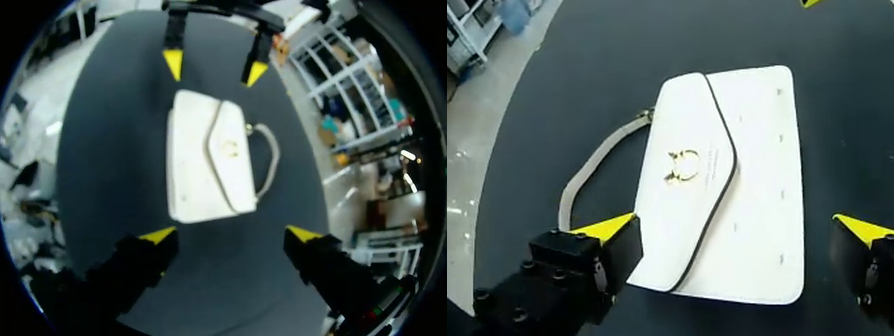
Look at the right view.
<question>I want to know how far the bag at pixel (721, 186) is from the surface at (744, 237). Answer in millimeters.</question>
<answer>42 millimetres.</answer>
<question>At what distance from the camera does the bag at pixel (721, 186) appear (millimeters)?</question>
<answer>200 millimetres.</answer>
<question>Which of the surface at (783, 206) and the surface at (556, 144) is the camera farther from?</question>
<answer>The surface at (556, 144).</answer>
